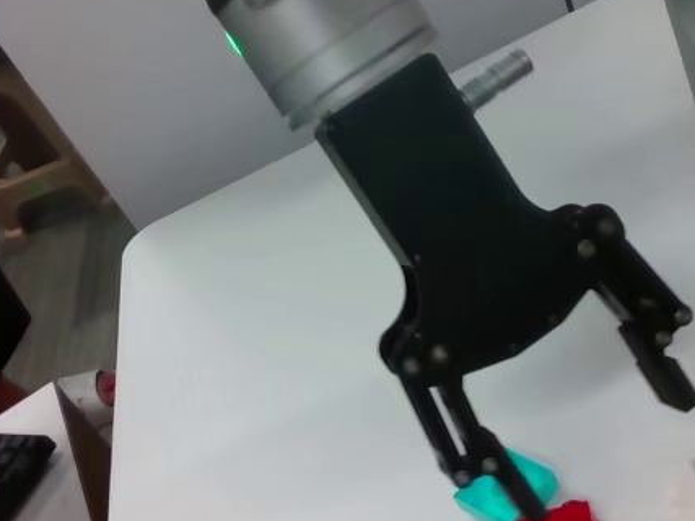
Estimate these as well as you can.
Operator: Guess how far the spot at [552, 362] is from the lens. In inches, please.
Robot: 18.0 inches
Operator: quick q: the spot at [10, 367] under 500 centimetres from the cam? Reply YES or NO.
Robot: YES
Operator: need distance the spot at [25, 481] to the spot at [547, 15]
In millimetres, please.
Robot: 598 millimetres
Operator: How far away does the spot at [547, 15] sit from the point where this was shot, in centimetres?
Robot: 73.4 centimetres
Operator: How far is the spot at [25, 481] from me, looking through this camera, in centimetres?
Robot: 89.3 centimetres
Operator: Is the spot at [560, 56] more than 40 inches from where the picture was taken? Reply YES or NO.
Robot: NO
